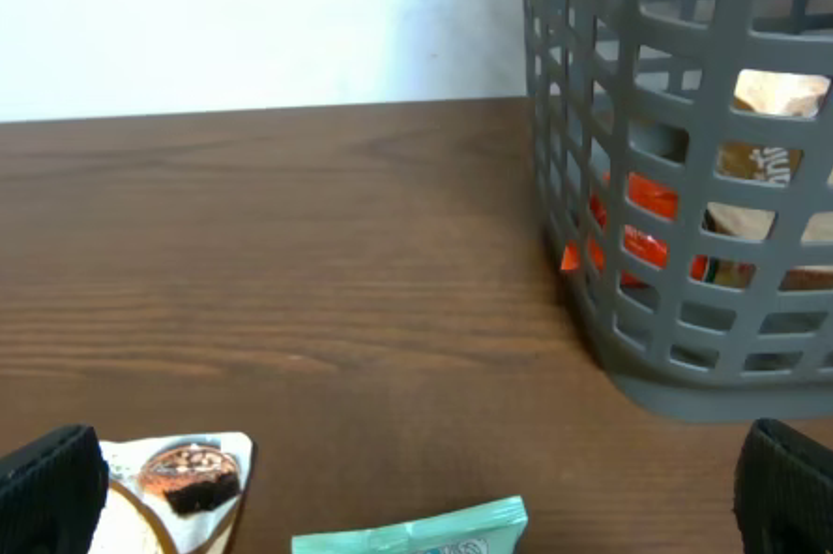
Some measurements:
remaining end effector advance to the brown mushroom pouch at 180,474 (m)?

about 0.121 meters

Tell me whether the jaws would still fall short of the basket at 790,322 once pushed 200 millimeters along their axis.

nope

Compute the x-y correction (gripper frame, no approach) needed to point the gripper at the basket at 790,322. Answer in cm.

right by 15.3 centimeters; down by 5.4 centimeters

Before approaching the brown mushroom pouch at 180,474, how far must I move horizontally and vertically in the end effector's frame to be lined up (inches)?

left by 3.5 inches; down by 5.1 inches

